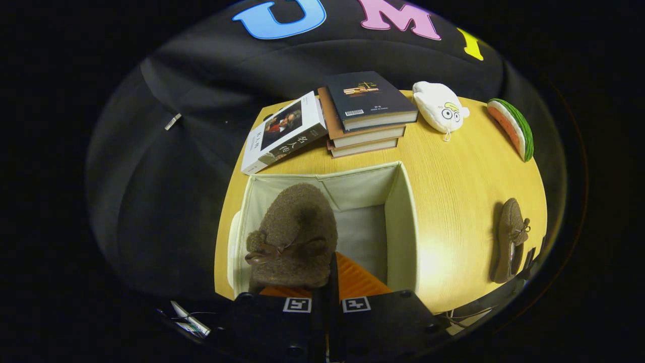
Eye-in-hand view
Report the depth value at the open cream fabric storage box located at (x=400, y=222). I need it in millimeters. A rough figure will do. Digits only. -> 186
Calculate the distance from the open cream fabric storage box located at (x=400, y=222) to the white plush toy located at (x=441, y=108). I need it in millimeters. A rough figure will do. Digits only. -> 366
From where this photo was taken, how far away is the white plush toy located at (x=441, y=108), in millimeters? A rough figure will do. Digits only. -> 302
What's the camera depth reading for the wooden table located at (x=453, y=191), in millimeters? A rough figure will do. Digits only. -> 292
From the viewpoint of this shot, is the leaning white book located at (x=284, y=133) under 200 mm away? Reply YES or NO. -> NO
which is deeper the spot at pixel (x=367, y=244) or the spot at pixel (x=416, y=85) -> spot at pixel (x=416, y=85)
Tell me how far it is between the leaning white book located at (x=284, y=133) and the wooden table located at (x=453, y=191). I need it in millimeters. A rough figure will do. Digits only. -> 417
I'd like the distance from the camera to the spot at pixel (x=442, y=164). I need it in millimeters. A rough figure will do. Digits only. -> 327
